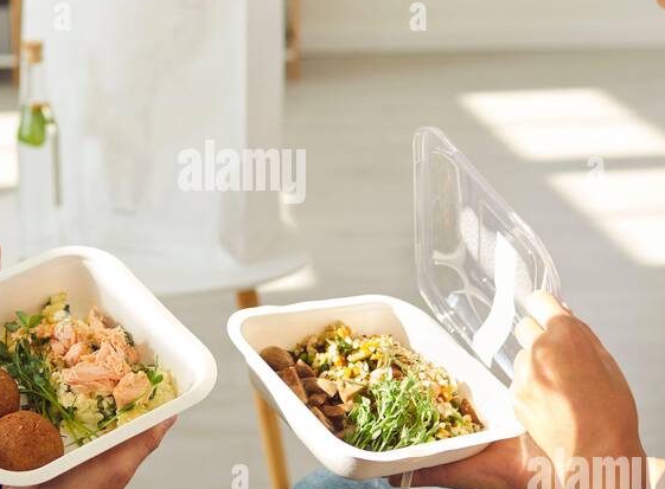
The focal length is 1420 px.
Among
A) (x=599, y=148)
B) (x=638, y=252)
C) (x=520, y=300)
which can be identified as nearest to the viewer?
(x=520, y=300)

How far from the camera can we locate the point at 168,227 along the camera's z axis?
2115 millimetres

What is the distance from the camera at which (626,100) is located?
4.63 metres

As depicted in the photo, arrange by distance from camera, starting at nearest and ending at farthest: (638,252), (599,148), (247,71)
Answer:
(247,71), (638,252), (599,148)

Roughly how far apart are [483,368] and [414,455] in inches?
6.9

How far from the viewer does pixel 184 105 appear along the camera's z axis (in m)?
2.08

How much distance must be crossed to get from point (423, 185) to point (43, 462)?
0.43m

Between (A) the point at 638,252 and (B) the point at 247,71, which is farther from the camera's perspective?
(A) the point at 638,252

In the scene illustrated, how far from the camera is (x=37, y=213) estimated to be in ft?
6.85

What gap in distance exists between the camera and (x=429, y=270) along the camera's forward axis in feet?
4.50

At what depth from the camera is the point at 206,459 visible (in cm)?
240

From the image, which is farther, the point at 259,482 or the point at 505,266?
the point at 259,482

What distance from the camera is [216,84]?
2.08 metres

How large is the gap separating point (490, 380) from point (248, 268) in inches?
32.4

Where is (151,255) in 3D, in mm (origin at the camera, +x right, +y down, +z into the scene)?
(-271, 16, 2112)

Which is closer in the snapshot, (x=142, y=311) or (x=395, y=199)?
(x=142, y=311)

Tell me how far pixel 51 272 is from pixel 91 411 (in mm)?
198

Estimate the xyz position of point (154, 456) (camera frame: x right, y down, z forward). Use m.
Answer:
(-0.30, 0.36, 2.40)

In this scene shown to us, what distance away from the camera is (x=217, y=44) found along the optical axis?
80.9 inches

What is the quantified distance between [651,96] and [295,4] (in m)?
1.24

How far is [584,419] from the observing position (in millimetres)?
1141

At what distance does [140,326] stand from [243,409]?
4.08 ft

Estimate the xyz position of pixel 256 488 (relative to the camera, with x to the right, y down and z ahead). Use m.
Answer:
(-0.12, 0.40, 2.33)
